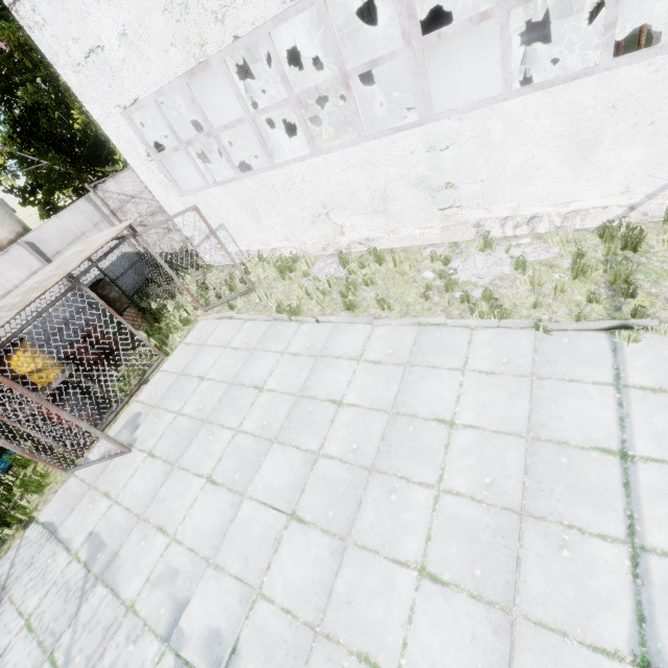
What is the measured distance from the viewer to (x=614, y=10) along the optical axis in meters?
4.59

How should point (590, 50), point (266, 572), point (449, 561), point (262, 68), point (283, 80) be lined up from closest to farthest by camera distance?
point (449, 561)
point (266, 572)
point (283, 80)
point (590, 50)
point (262, 68)

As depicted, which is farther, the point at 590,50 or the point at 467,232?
the point at 590,50

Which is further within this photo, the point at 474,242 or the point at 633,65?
the point at 474,242

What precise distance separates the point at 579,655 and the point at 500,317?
4250mm

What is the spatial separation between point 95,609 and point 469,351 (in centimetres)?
739

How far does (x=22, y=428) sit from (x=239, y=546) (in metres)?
5.67

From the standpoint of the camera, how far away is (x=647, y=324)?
4.85m

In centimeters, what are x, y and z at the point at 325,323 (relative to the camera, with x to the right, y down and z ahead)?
(-21, -26, 795)

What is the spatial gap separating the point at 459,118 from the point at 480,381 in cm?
484

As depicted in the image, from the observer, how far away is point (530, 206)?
6871 mm

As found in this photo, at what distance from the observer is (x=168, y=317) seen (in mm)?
10805

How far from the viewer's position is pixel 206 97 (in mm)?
12516

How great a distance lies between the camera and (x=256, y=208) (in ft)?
32.4

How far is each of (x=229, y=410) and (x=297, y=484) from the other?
102 inches

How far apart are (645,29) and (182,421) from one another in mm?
10502

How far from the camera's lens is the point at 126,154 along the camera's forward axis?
10312mm

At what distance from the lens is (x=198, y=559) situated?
5.18m

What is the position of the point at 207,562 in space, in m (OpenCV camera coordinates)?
(-1.94, 3.49, 5.11)

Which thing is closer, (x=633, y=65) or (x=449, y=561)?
(x=449, y=561)

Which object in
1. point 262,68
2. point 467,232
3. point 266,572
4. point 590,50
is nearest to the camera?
point 266,572

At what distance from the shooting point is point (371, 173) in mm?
7688

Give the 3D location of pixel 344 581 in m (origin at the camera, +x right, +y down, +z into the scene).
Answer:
(0.14, 3.15, 4.24)
